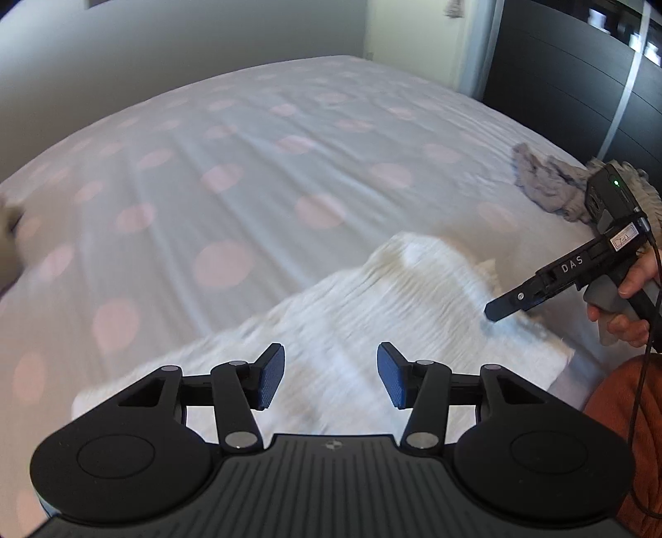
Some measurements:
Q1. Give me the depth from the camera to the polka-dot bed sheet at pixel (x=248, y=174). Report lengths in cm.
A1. 45.8 cm.

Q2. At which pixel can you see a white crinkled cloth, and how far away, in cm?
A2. (x=372, y=306), 31.0 cm

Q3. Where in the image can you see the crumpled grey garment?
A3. (x=546, y=181)

